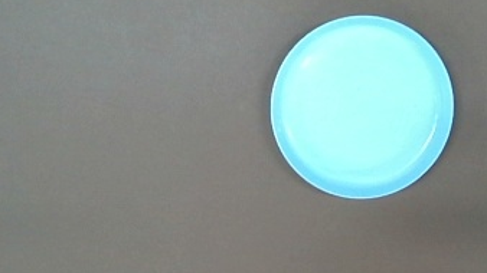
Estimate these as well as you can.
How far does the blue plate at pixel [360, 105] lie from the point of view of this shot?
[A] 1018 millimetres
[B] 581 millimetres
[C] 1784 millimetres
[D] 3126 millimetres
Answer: [B]
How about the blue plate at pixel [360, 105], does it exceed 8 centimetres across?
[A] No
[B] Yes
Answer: [B]
